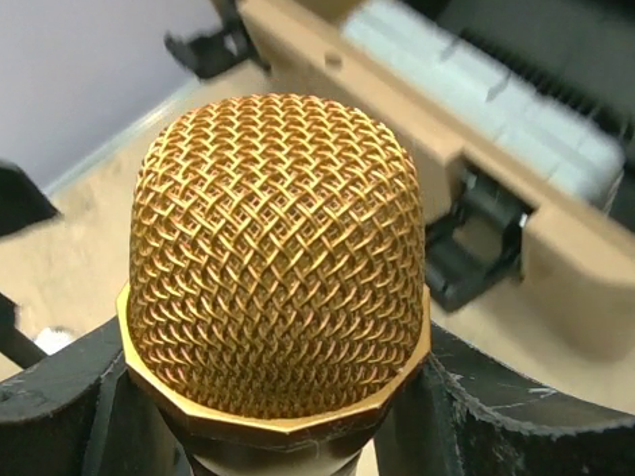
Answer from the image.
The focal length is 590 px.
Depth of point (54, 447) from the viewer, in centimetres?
6.0
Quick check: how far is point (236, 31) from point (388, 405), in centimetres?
40.1
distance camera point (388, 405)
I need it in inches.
3.4
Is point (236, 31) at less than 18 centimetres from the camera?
nope
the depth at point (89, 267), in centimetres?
54.4
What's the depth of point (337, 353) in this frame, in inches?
3.2
